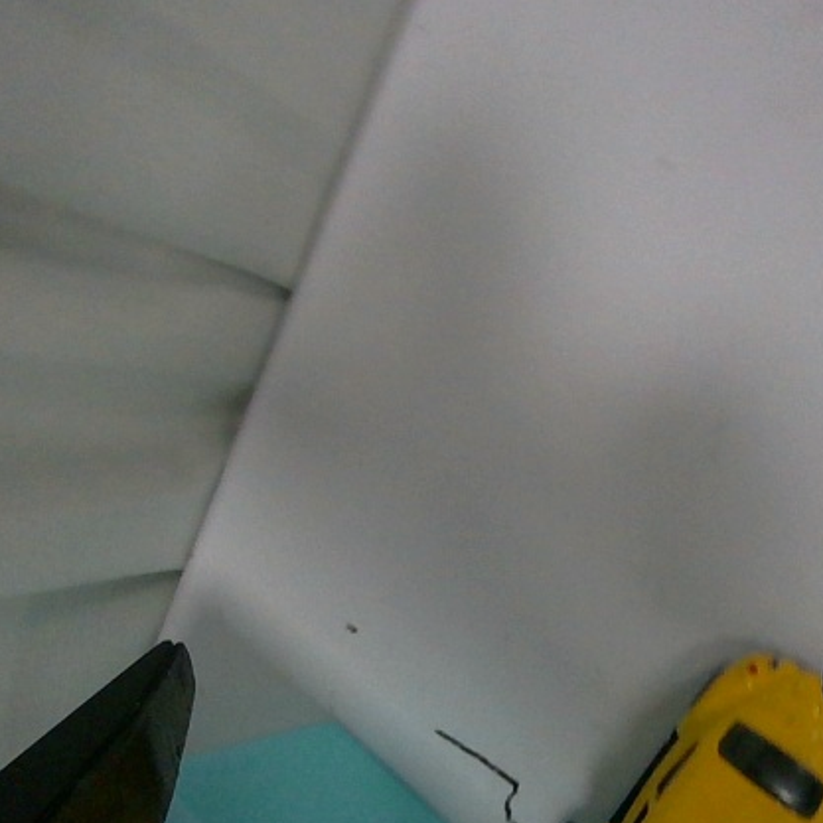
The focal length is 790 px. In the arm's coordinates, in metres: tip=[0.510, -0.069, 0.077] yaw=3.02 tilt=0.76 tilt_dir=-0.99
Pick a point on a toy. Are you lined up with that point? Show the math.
Toy: pixel (711, 806)
Going straight down, the gripper lands at: (719, 571)
Offset right in the image ≈ 0.006 m
Offset up in the image ≈ -0.056 m
Image right, in the arm's axes = (cos(yaw), sin(yaw)) = (cos(3.02), sin(3.02)) = (-0.993, 0.121)
Image up, in the arm's axes = (-sin(yaw), cos(yaw)) = (-0.121, -0.993)
Move = offset right × image right + offset up × image up = 0.006 × (-0.993, 0.121) + (-0.056) × (-0.121, -0.993) = (0.001, 0.056) m
New position = tip + move = (0.510, -0.069) + (0.001, 0.056) = (0.511, -0.013) m
Distance to move = √(0.001² + 0.056²) = 0.056 m
Lined up (within 0.02 m)? 0.056 ≥ 0.02, so no
